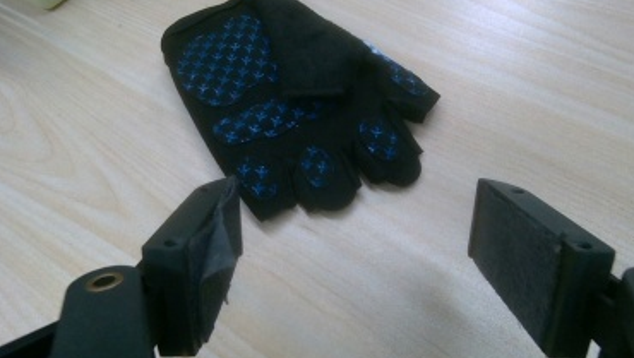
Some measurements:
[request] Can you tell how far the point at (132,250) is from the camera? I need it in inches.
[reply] about 6 inches
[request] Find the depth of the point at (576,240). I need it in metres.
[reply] about 0.07 metres
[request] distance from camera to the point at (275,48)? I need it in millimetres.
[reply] about 158 millimetres
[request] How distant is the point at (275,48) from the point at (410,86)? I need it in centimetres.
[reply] about 6 centimetres
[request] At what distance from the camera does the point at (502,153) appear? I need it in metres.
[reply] about 0.15 metres
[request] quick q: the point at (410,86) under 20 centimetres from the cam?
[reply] yes
